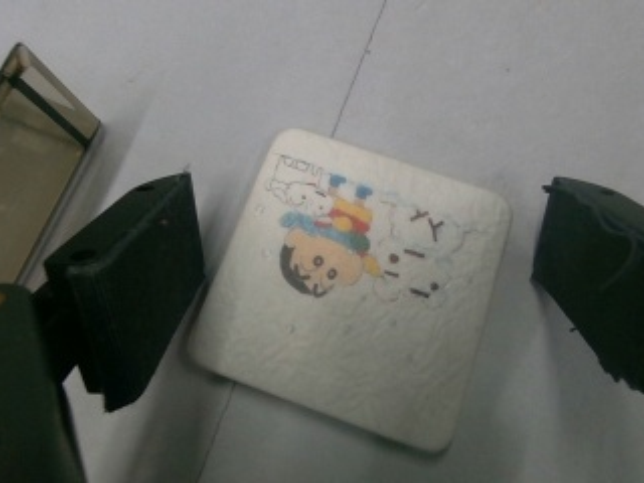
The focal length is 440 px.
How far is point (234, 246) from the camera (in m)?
0.10
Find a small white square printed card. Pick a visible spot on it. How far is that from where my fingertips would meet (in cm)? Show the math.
Where the fingertips would meet: at (359, 222), depth ≈ 10.8 cm
Small white square printed card: at (341, 318), depth ≈ 9.1 cm
Ahead = object depth − fingertip depth = 9.1 − 10.8 = -1.7 cm
Right of the fingertips ≈ -0.5 cm
Down from the fingertips ≈ 2.1 cm
Total distance = √(ahead² + right² + down²) = √((-1.7)² + (-0.5)² + 2.1²) = 2.7 cm
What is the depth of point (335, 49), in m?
0.11
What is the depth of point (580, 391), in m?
0.09
